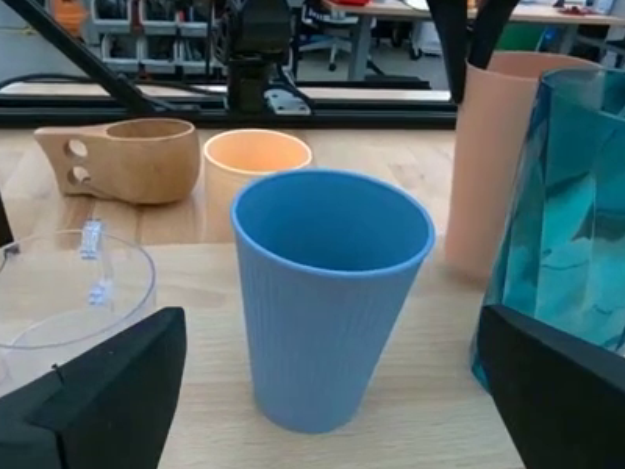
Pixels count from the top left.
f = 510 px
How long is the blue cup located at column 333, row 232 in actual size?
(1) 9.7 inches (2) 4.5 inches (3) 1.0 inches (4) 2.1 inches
(2)
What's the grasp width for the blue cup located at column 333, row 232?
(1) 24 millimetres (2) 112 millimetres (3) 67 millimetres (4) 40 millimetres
(3)
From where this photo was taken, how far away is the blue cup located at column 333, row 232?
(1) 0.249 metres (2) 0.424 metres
(1)
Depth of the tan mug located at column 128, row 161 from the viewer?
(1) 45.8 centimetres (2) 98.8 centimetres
(1)
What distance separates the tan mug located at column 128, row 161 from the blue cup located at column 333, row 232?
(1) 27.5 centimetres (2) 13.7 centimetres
(1)
